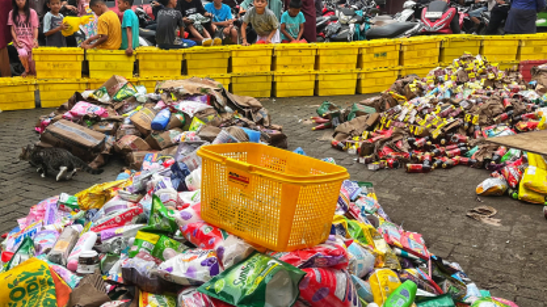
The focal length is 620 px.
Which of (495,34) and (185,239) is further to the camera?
(495,34)

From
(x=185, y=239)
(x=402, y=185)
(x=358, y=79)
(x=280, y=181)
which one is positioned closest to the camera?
(x=280, y=181)

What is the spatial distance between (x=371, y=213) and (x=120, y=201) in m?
1.84

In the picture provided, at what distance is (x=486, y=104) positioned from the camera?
23.7 ft

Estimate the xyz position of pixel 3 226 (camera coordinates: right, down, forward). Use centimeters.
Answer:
(-219, 59, 491)

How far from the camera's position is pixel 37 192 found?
5.72 meters

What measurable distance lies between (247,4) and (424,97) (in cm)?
548

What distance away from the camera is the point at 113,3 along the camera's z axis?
37.6ft

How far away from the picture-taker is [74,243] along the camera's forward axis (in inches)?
157

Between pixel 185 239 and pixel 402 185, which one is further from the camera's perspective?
pixel 402 185

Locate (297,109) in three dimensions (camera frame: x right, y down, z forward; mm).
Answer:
(344, -648, 9078)

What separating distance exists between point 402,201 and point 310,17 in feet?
19.5

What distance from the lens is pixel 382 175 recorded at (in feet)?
21.0

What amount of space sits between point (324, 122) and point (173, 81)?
2017mm

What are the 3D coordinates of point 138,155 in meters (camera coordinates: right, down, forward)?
(-1.38, 0.02, 6.22)

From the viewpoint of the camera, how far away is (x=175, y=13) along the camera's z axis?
918 centimetres

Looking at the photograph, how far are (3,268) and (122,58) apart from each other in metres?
5.45

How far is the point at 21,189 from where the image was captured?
19.0 ft

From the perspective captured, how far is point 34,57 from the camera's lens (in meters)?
8.60

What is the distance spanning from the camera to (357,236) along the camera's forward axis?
3.86 metres

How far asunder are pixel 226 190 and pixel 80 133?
3.70 metres

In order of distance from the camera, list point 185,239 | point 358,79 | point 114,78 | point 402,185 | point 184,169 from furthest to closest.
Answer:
point 358,79, point 114,78, point 402,185, point 184,169, point 185,239
